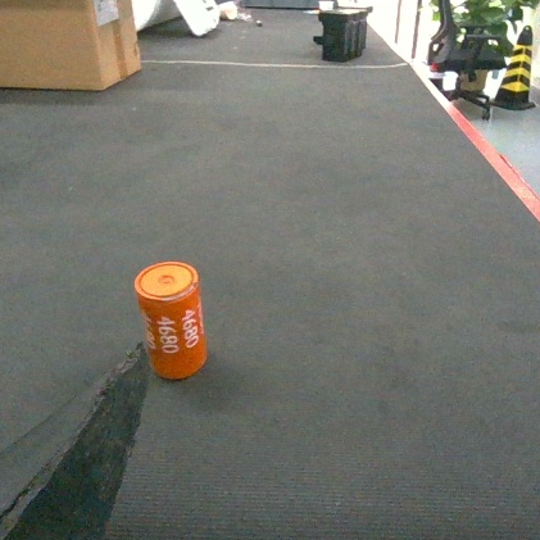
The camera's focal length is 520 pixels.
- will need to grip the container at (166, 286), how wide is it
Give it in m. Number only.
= 0.041
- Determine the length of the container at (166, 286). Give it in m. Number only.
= 0.089
